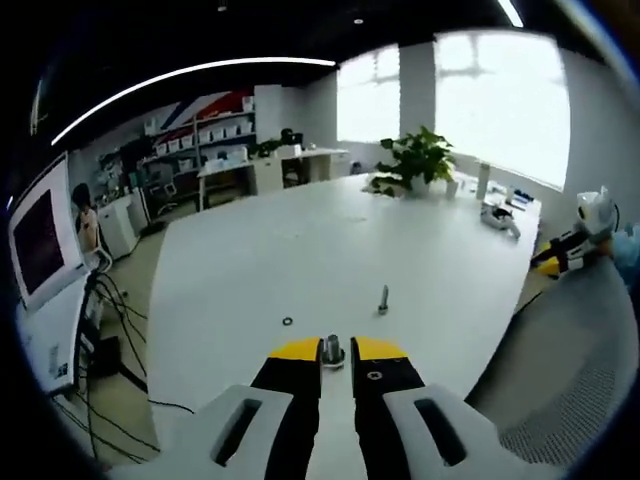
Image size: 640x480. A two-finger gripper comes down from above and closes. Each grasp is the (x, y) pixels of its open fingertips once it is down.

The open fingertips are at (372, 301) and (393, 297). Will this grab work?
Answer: Yes

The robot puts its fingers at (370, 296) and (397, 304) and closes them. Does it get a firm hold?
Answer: Yes

